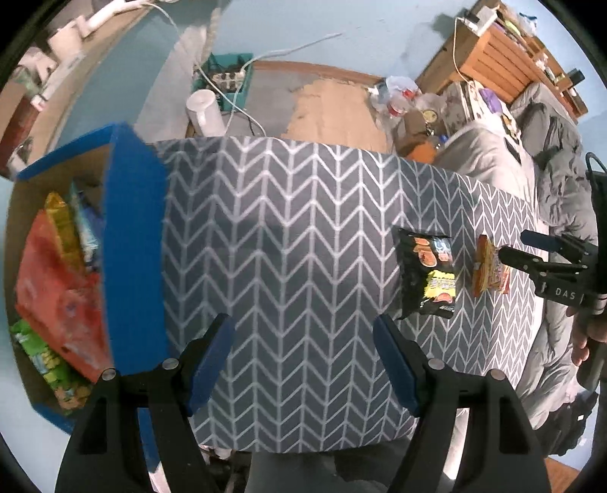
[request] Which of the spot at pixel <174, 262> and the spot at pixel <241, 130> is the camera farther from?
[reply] the spot at pixel <241, 130>
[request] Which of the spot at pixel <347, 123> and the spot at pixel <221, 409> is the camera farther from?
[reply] the spot at pixel <347, 123>
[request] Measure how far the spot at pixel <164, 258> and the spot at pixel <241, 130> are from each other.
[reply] 94.3 cm
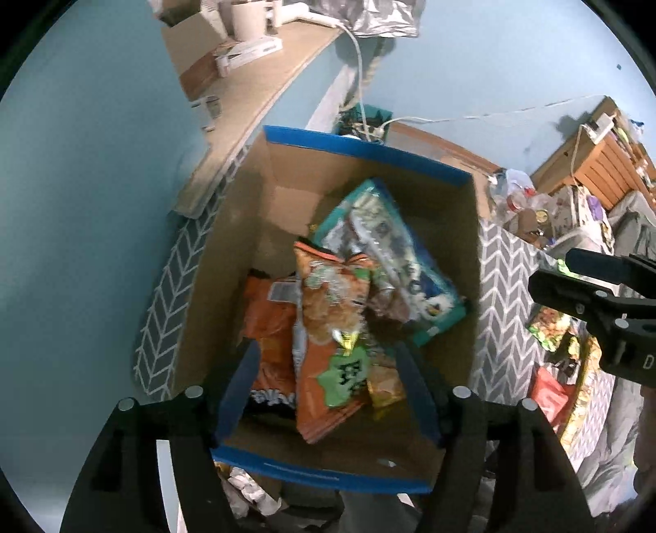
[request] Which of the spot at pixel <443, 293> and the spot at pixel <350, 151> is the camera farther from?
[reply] the spot at pixel <350, 151>
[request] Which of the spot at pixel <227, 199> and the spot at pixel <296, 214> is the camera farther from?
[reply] the spot at pixel <296, 214>
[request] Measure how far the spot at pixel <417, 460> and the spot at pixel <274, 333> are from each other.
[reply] 18.5 cm
